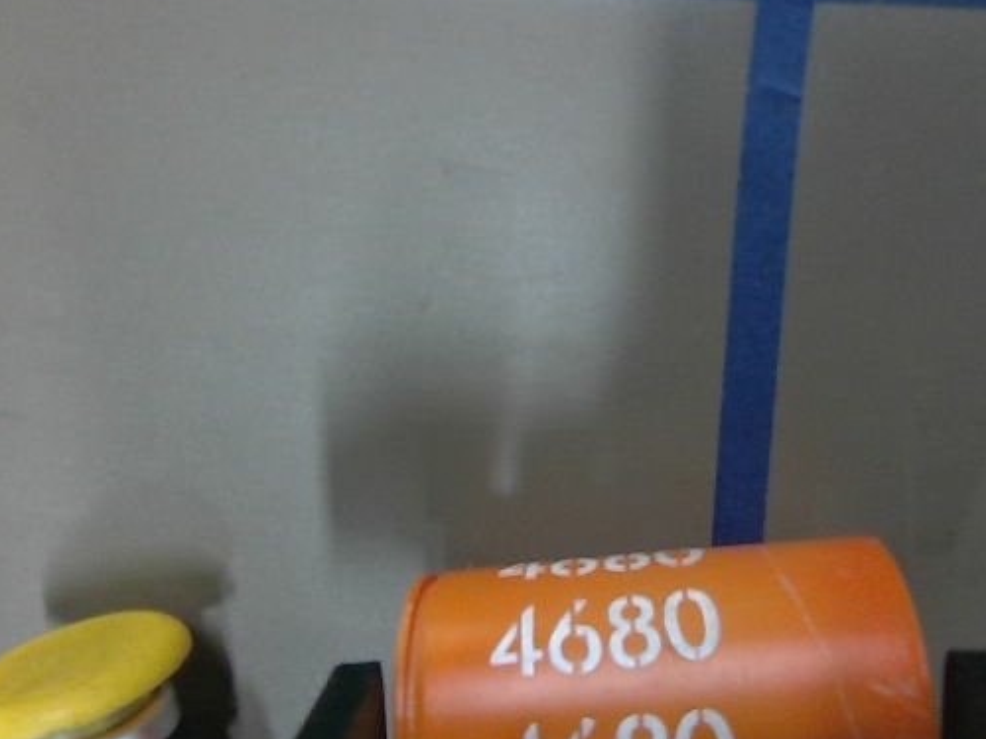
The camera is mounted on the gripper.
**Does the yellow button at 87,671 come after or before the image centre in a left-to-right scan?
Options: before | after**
before

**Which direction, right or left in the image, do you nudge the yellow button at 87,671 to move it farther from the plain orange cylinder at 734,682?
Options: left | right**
left

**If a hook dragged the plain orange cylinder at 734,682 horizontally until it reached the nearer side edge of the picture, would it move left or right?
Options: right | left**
right

